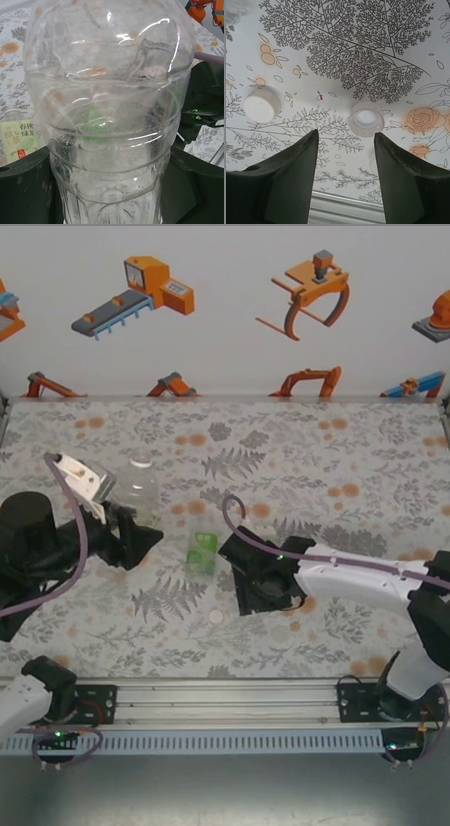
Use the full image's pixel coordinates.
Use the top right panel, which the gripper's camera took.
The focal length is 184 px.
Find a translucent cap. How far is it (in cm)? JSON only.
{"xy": [366, 119], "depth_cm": 15.8}
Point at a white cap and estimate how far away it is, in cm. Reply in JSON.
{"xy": [262, 105], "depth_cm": 15.9}
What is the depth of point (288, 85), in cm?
16.0
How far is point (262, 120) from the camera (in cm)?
16.8
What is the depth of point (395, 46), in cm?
13.4
